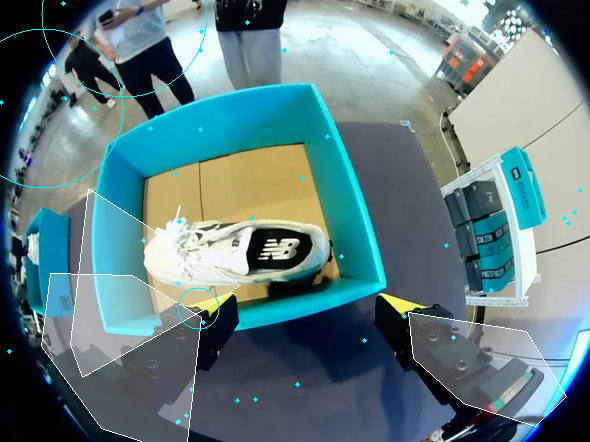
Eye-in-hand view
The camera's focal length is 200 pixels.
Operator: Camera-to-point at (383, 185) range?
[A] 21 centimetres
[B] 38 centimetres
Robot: [B]
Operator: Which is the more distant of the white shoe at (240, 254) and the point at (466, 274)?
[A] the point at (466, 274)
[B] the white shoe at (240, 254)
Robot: [A]
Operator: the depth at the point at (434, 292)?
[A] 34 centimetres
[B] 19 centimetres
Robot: [A]
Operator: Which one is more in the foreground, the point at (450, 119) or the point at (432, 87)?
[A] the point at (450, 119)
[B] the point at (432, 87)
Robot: [A]
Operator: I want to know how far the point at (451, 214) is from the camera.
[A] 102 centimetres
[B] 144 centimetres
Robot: [A]
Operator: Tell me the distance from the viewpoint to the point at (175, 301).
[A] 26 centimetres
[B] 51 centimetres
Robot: [A]
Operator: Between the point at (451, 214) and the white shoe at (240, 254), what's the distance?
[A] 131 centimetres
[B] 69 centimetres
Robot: [A]
